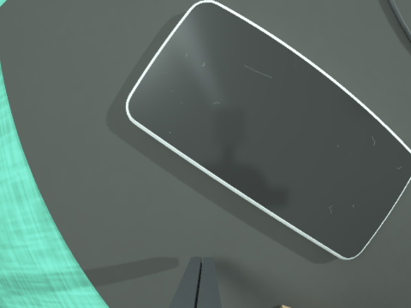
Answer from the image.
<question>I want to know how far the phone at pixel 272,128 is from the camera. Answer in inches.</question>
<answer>About 4.4 inches.</answer>
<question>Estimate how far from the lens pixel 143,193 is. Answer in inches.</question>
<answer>About 5.1 inches.</answer>
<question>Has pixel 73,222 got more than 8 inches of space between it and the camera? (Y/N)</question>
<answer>N.</answer>
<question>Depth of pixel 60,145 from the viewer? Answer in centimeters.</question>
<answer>About 13.3 centimeters.</answer>
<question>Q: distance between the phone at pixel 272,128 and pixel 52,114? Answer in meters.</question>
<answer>About 0.127 meters.</answer>
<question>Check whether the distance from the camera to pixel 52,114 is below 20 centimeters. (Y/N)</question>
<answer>Y.</answer>
